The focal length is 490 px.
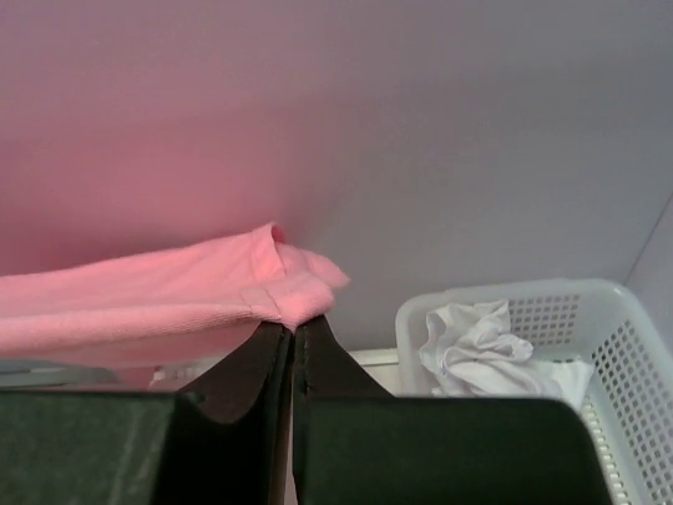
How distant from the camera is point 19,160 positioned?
0.412 m

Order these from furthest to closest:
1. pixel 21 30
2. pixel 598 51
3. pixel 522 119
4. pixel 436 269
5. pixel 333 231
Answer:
pixel 436 269, pixel 333 231, pixel 522 119, pixel 598 51, pixel 21 30

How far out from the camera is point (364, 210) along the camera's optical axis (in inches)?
18.47

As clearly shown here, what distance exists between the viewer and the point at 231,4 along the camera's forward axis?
322 mm

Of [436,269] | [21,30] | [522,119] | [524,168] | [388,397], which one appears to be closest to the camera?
[388,397]

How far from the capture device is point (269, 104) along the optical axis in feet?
1.245

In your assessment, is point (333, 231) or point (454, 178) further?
point (333, 231)

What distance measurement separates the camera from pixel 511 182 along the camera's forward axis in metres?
0.449

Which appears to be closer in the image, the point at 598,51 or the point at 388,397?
the point at 388,397

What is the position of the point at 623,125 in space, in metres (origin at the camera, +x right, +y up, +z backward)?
(0.235, 0.104, -0.405)

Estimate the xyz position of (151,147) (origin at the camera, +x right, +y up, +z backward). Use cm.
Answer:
(-15.6, 8.8, -40.6)

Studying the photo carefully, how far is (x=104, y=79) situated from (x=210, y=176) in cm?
11.5

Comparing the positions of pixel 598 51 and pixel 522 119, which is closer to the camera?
pixel 598 51

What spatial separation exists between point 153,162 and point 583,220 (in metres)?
0.412

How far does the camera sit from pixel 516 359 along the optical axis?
0.551 metres

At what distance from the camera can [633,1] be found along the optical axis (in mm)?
330

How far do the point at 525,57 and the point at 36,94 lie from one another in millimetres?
368

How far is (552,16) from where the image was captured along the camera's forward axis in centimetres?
33.6

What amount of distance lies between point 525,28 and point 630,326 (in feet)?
1.170

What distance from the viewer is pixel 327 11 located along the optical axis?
32.8 cm

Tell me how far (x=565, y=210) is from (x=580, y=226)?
32mm

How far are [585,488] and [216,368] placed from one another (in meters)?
0.071

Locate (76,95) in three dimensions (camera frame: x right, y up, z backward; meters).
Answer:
(-0.200, 0.121, -0.367)
